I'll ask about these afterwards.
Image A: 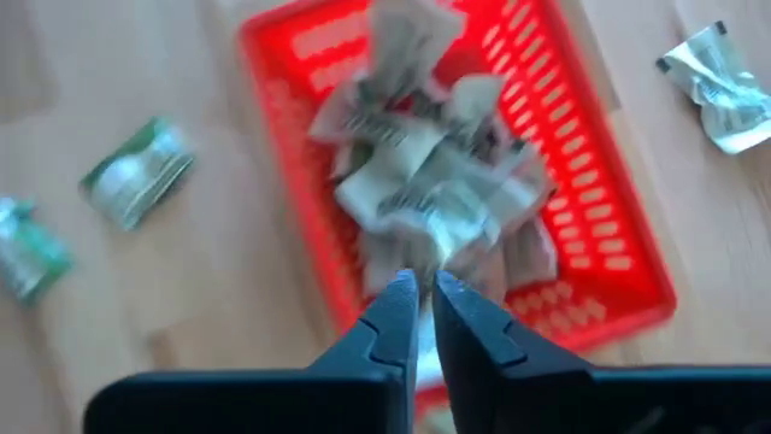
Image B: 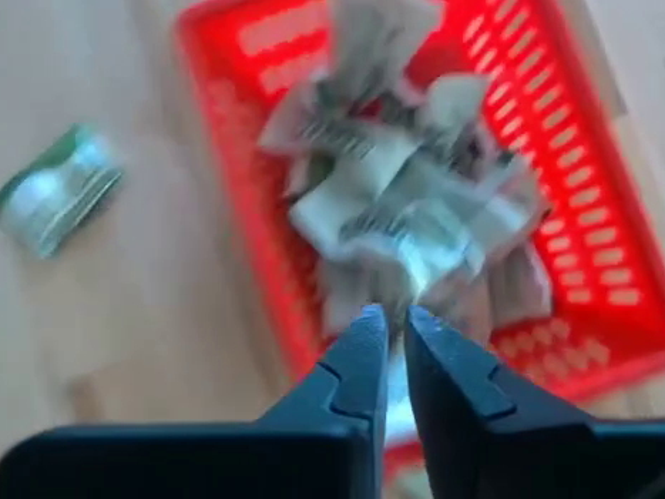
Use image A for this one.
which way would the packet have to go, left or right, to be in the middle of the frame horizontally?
right

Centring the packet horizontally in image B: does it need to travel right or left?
right

